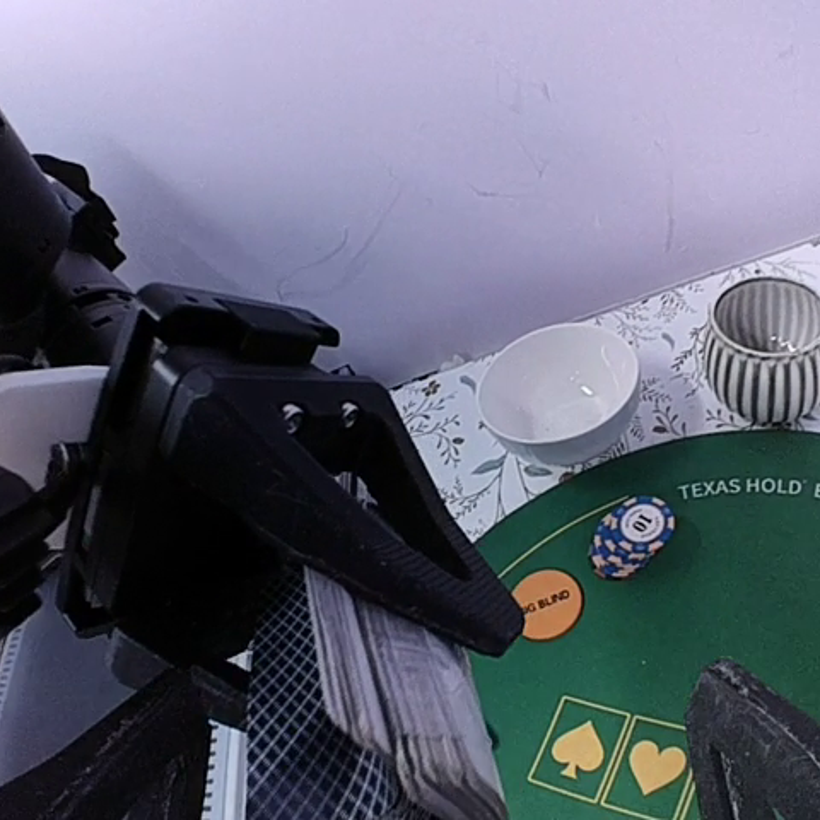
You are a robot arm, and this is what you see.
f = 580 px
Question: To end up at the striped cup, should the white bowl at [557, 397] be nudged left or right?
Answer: right

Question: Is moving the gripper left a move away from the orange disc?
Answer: yes

